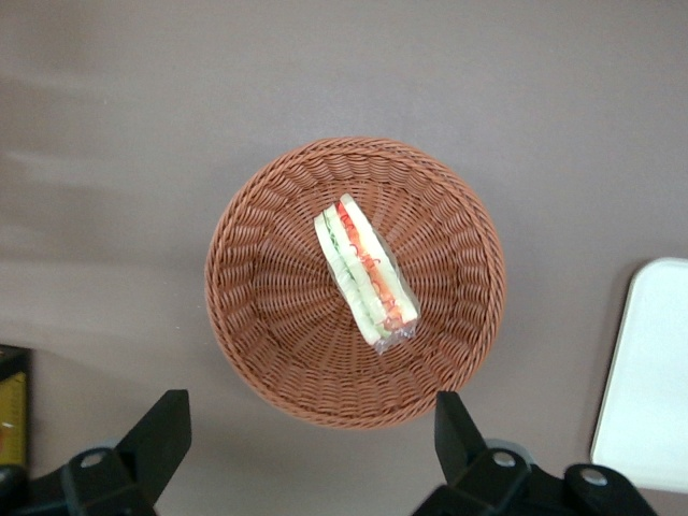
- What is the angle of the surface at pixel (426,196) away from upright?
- 26 degrees
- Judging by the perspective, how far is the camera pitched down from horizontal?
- 81 degrees
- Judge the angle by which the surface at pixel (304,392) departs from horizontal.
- 57 degrees
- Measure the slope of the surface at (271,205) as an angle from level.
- 62 degrees
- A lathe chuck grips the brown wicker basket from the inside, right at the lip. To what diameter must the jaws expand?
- 27 cm
